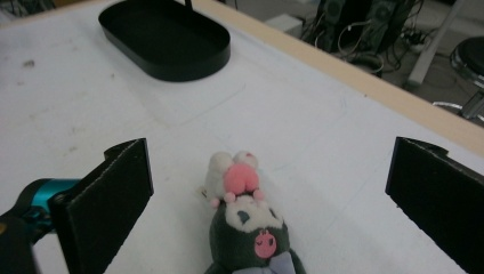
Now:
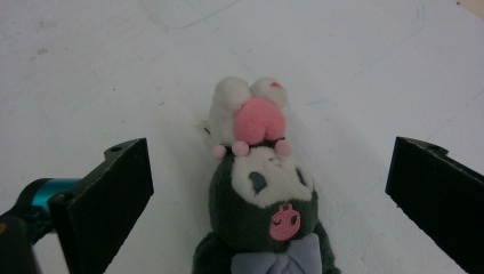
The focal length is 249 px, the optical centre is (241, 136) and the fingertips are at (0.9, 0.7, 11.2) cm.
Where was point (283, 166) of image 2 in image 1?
[260, 206]
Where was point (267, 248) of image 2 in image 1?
[255, 264]
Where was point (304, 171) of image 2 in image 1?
[275, 210]
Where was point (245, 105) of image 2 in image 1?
[231, 168]
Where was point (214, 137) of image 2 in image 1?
[209, 196]
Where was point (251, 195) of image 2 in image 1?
[240, 224]
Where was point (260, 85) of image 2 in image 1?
[239, 155]
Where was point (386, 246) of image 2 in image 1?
[347, 267]
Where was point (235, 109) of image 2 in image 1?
[224, 171]
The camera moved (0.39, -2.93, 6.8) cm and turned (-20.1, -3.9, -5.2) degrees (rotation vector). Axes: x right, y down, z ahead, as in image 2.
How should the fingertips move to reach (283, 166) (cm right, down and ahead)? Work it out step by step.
Match in image 1: (260, 206)
Lens distortion: small
Corrected for the turn = (260, 206) rotated by (20.1, 3.9, 5.2) degrees = (274, 119)
Parallax in y = 119 - 166 = -47 px
Pixels from centre = 119 - 136 = -17 px
Depth = (focal length * move down - pixels from centre * move ahead) / parallax = (249 * (-2.93) - (-17) * 6.8) / (-47) = (-729.57 - (-115.6)) / (-47) = -613.97 / (-47) = 13.1 cm
Right of the camera = (x - centre x) * depth / focal length = (283 - 241) * 13.1 / 249 = 2.2 cm
Down from the camera = (y - centre y) * depth / focal length = (166 - 136) * 13.1 / 249 = 1.6 cm
Offset = (right, down, depth) - fingertips = (2.2, 1.6, 13.1) - (0.9, 0.7, 11.2) = (1.3, 0.9, 1.9) cm
Would closing now pinch that exact spot? maybe
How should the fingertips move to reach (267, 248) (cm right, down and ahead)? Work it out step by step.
Match in image 1: (255, 264)
Lens distortion: small
Corrected for the turn = (255, 264) rotated by (20.1, 3.9, 5.2) degrees = (263, 169)
Parallax in y = 169 - 248 = -79 px
Pixels from centre = 169 - 136 = 33 px
Depth = (focal length * move down - pixels from centre * move ahead) / parallax = (249 * (-2.93) - 33 * 6.8) / (-79) = (-729.57 - 224.4) / (-79) = -953.97 / (-79) = 12.1 cm
Right of the camera = (x - centre x) * depth / focal length = (267 - 241) * 12.1 / 249 = 1.3 cm
Down from the camera = (y - centre y) * depth / focal length = (248 - 136) * 12.1 / 249 = 5.4 cm
Offset = (right, down, depth) - fingertips = (1.3, 5.4, 12.1) - (0.9, 0.7, 11.2) = (0.4, 4.7, 0.9) cm
Would closing now pinch that exact spot? no
